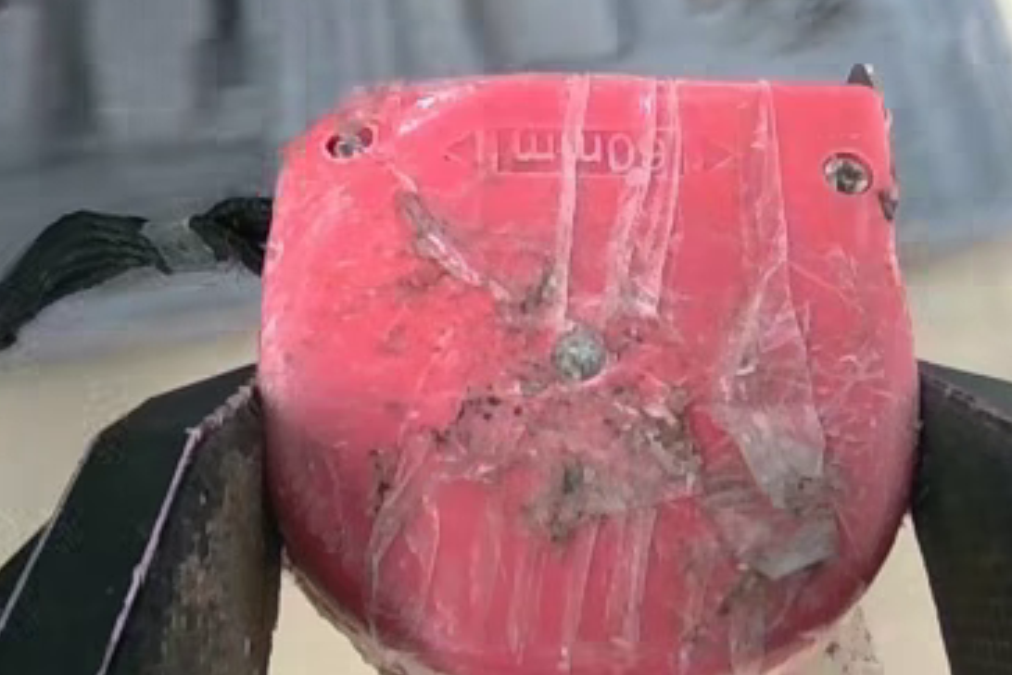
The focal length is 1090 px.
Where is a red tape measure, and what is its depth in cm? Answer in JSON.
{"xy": [585, 387], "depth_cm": 8.7}
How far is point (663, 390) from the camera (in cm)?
8.7
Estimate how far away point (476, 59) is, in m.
0.192
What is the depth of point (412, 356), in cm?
8.9
